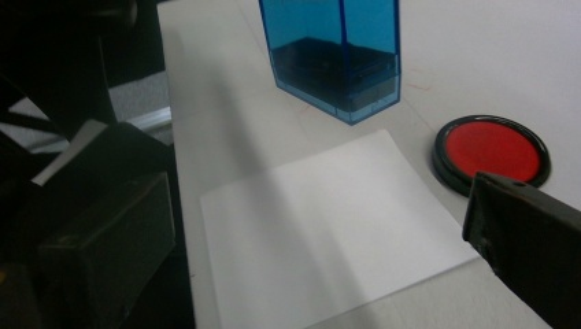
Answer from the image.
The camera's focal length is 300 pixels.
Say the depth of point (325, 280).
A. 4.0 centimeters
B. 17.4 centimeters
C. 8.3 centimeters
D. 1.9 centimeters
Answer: B
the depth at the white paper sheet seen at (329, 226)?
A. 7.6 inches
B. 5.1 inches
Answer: A
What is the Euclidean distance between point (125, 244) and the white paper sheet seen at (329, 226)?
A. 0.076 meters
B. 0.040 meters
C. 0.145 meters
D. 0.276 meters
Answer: C
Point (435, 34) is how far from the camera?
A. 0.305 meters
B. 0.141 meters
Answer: A
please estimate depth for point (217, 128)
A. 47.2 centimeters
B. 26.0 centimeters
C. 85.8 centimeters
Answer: B
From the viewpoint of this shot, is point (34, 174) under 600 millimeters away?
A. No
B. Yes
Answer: B
